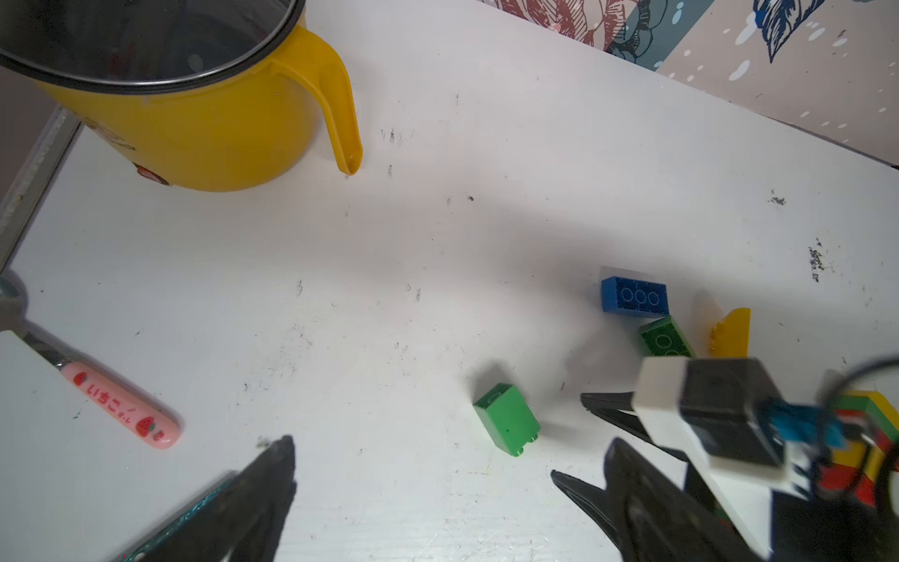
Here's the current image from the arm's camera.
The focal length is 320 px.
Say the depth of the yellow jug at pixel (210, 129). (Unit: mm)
189 mm
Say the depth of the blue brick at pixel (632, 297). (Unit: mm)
316 mm
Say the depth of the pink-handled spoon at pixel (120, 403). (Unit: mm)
205 mm
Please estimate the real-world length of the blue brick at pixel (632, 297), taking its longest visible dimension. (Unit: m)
0.070 m
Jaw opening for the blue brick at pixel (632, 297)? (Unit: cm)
3.5 cm
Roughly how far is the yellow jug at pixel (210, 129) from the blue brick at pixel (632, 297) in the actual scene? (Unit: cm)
36.6 cm
